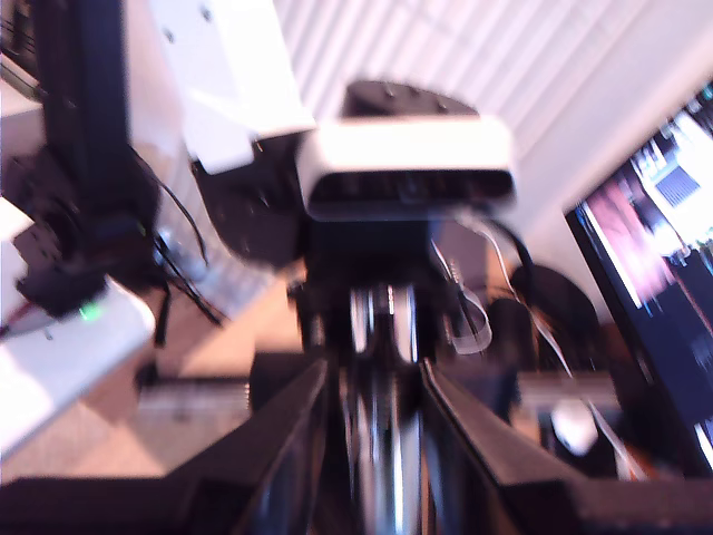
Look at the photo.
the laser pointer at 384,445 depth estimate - 5 inches
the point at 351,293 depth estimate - 8 inches
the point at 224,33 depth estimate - 10 inches
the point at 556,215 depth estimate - 35 inches
